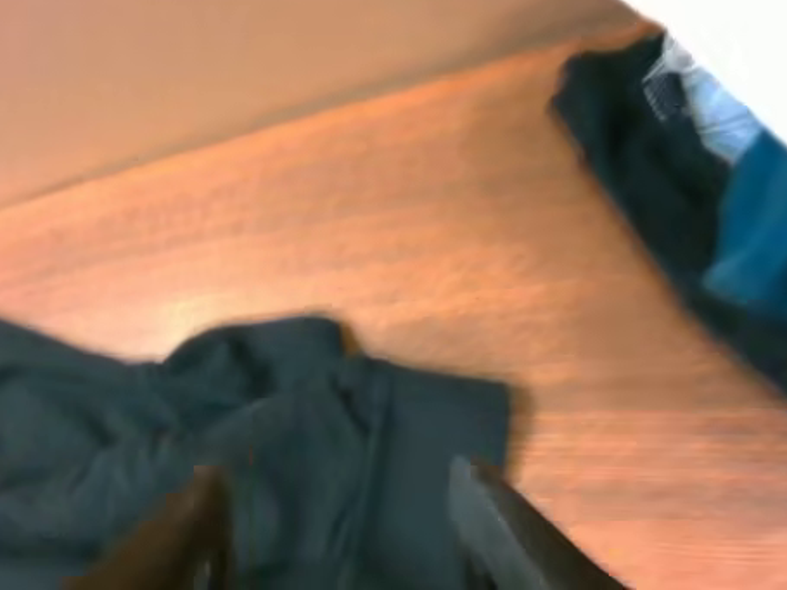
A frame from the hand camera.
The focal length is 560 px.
**Question:** How far back from the lens is the black garment at (7,443)?
**Answer:** roughly 39.8 cm

**Question:** How much do the fingers need to go left or right to get in line with the black garment at (7,443)?
**Answer:** left by 25.0 cm

